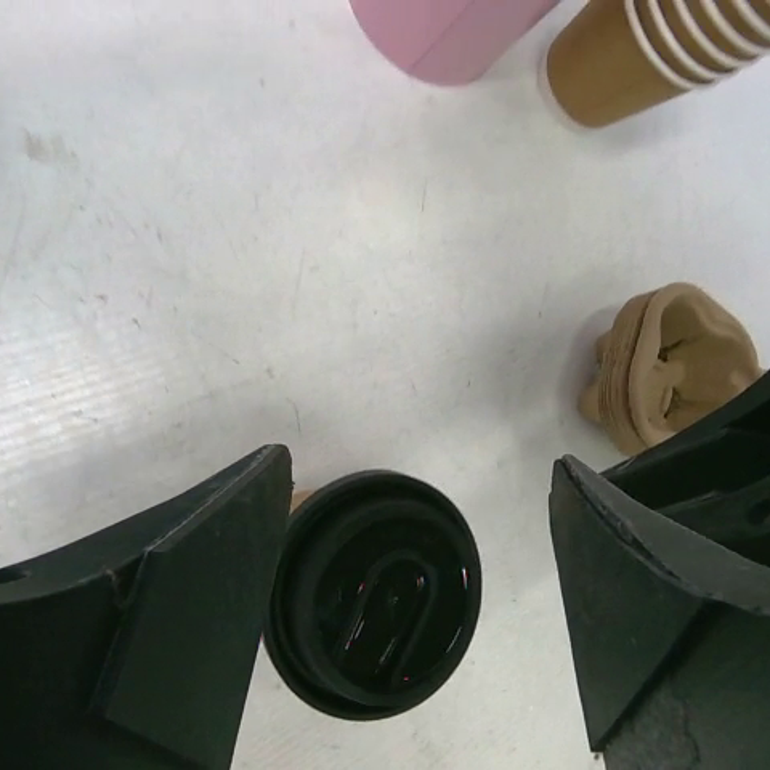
If a background remover erased everything farther away than the nearer of the pink cup at (445, 40) and the black lid at (376, 594), would the pink cup at (445, 40) be erased?
a. yes b. no
a
If you crop this photo from the bottom edge upward, is the pink cup at (445, 40) the last of the two to be cut away, compared with the black lid at (376, 594)?
a. yes b. no
a
